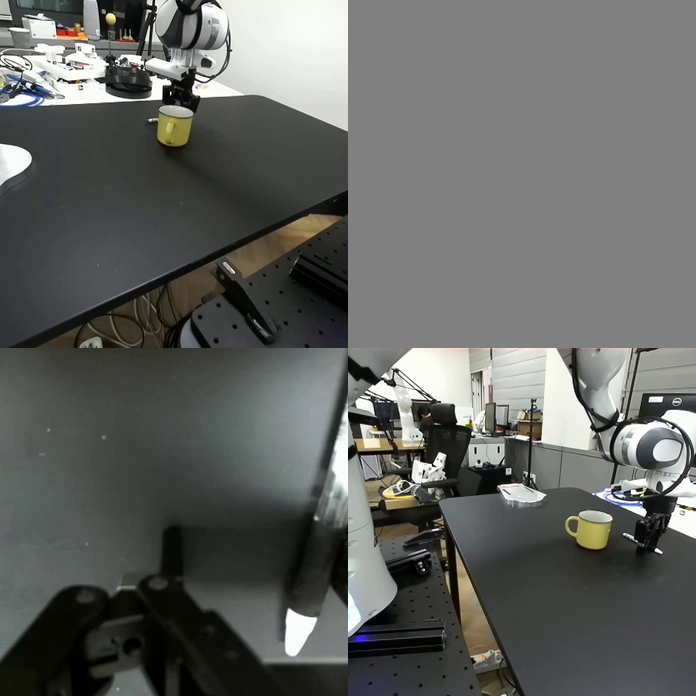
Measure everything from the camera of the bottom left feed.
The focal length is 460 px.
**Question:** Estimate how far pixel (302, 585) lies from pixel (144, 417) in the physical scene. I need it in cm. Reply in plain English.
**Answer:** Around 8.4 centimetres, point to point.

**Question:** In the actual world, pixel (156, 603) is how far from pixel (23, 443)? I need it in cm. Reply in plain English.
**Answer:** Somewhere around 8.1 centimetres.

**Question:** Tell me the distance between the camera and pixel (302, 585). I need it in cm. Reply in plain English.
**Answer:** 17.2 centimetres, roughly.

